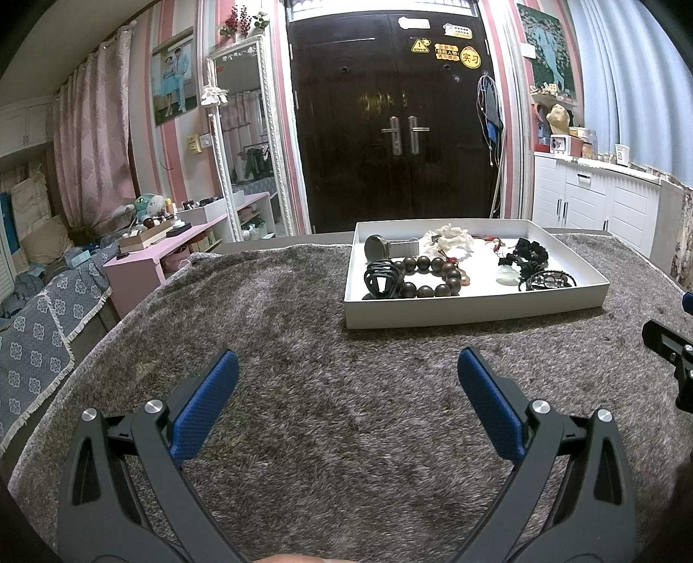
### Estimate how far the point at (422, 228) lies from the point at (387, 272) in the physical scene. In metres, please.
Straight line: 0.211 metres.

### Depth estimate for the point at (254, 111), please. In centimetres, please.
Approximately 140.2 centimetres.

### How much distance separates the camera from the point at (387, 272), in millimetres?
About 267 millimetres from the camera.

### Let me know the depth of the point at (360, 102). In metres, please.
1.526 metres from the camera.

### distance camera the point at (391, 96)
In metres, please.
Maybe 1.487 metres.

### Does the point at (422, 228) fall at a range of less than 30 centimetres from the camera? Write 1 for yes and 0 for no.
0

